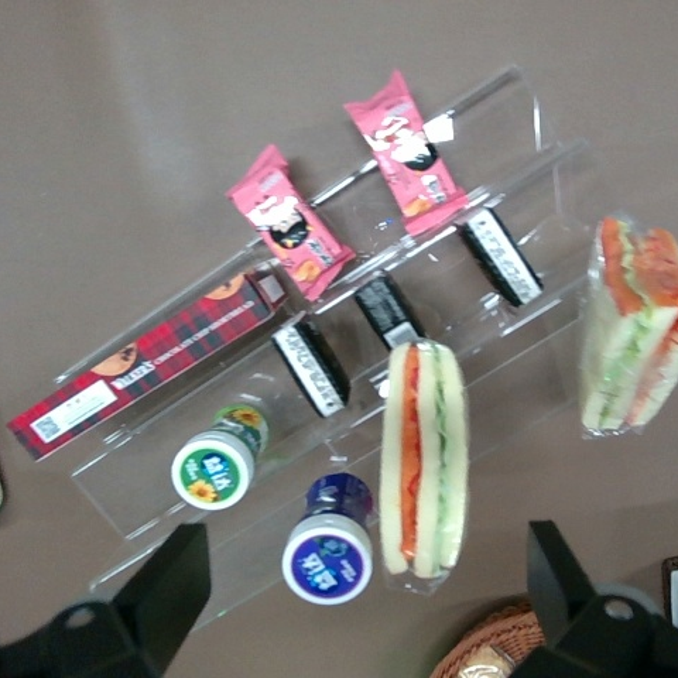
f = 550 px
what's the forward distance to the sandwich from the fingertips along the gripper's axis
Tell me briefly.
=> Close to 0.182 m.
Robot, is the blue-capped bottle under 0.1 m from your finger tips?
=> no
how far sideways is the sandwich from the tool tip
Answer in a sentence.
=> I'd say 0.018 m to the right.
